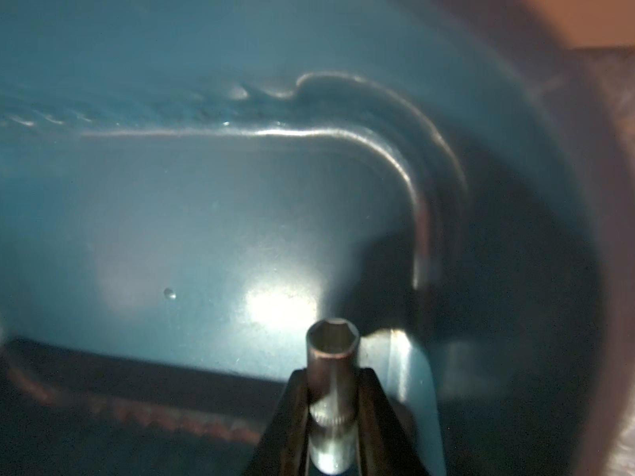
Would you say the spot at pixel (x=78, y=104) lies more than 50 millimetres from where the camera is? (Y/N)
Y.
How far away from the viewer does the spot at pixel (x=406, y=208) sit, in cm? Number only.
9.1
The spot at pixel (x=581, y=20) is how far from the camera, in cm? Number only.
6.8
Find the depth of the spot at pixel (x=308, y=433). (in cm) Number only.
8.2
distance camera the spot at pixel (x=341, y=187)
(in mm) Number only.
95
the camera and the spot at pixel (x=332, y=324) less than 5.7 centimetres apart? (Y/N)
N.
